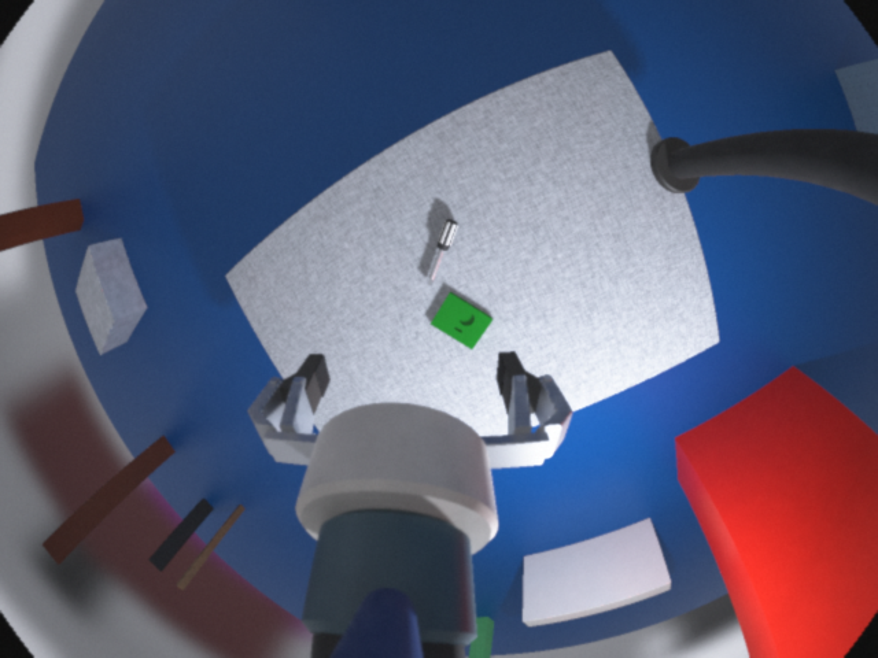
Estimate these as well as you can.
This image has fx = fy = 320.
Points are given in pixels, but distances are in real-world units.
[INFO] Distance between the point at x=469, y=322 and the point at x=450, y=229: 14.9 cm
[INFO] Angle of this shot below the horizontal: 68°
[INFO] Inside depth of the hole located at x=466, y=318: 0.4 cm
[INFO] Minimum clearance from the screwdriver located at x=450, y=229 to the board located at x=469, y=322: 2.9 cm
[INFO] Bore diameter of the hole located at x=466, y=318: 2.4 cm
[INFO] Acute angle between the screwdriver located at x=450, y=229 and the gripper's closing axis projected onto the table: 69°
